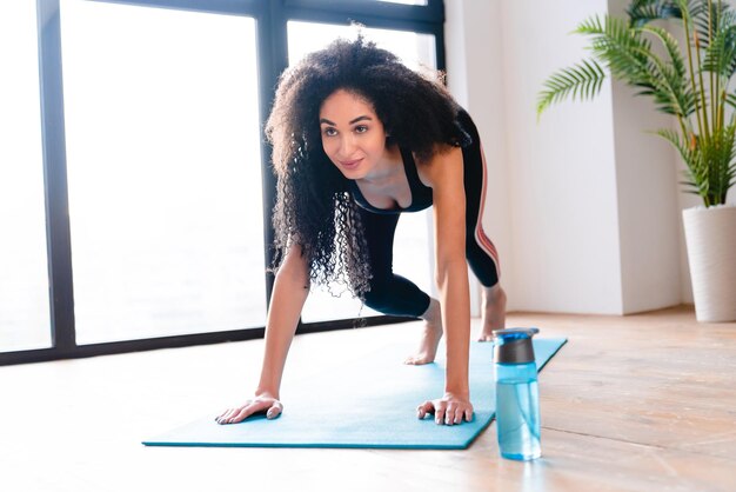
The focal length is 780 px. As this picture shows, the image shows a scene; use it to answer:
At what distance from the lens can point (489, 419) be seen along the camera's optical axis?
160cm

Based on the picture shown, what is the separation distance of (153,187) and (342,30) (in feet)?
4.19

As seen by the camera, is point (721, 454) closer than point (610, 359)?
Yes

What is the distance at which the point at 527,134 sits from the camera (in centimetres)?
400

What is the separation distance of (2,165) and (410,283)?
189 centimetres

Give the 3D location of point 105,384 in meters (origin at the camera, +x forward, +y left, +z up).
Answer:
(2.47, 0.83, -0.44)

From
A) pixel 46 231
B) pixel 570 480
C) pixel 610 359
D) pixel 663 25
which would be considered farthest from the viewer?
pixel 663 25

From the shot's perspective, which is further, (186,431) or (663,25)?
(663,25)

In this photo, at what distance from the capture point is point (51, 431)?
179 cm

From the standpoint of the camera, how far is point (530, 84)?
3973 mm

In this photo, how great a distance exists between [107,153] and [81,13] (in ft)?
1.97

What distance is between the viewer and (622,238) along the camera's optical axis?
366cm

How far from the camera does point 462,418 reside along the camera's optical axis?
5.19 ft

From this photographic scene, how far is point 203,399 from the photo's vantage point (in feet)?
6.94

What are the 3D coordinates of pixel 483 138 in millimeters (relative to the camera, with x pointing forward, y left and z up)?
(4016, -596, 553)

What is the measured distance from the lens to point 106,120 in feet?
11.0

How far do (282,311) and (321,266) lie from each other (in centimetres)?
15

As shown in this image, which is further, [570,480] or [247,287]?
[247,287]

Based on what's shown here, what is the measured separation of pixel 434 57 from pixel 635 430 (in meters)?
2.99

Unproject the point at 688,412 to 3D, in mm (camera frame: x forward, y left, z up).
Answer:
(1607, -660, -343)

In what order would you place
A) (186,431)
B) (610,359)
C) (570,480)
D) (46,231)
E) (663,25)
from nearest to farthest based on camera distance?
(570,480)
(186,431)
(610,359)
(46,231)
(663,25)

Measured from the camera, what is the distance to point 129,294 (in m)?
3.39

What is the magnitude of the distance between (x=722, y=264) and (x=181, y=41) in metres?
2.52
